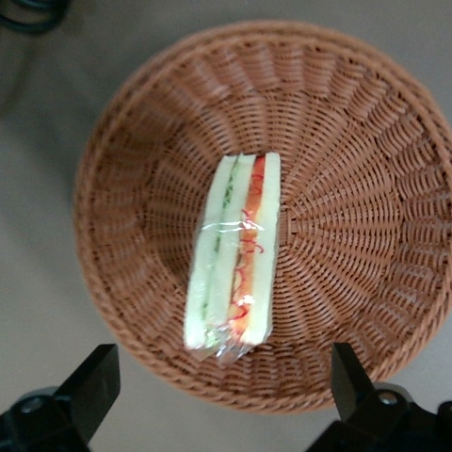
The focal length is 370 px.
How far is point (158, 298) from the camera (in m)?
0.317
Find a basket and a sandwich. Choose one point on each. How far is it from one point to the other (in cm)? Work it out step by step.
Basket: pixel (382, 188), depth ≈ 29.7 cm
Sandwich: pixel (234, 256), depth ≈ 23.2 cm
Gap across the image ≈ 12.4 cm
Depth gap = 29.7 − 23.2 = 6.5 cm
Straight-line distance = √(gap across the image² + depth gap²) = √(12.4² + 6.5²) = 14.0 cm
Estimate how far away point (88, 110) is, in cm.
31.0
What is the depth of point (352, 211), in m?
0.299
